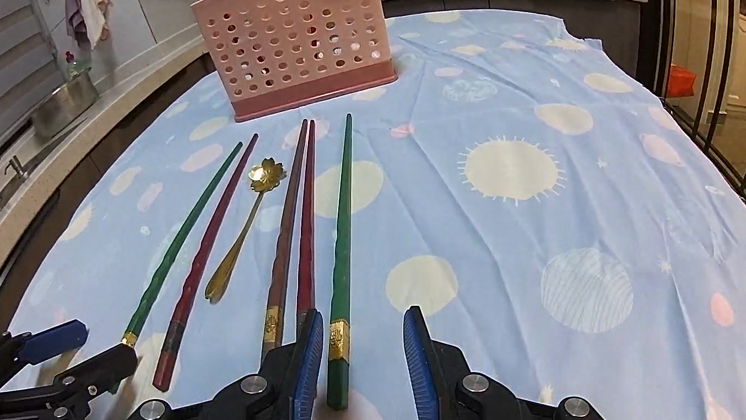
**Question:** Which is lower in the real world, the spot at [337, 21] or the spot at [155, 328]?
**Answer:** The spot at [155, 328]

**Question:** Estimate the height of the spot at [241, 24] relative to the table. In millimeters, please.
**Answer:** 102 mm

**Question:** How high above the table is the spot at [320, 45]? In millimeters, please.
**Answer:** 55 mm

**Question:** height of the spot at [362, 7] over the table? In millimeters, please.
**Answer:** 83 mm

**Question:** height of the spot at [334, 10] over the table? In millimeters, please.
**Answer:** 87 mm

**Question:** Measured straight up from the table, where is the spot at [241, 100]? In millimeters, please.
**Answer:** 22 mm

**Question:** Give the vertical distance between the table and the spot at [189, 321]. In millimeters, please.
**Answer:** 0 mm

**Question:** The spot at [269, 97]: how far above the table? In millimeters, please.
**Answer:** 17 mm

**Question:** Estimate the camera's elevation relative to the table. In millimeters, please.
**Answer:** 129 mm

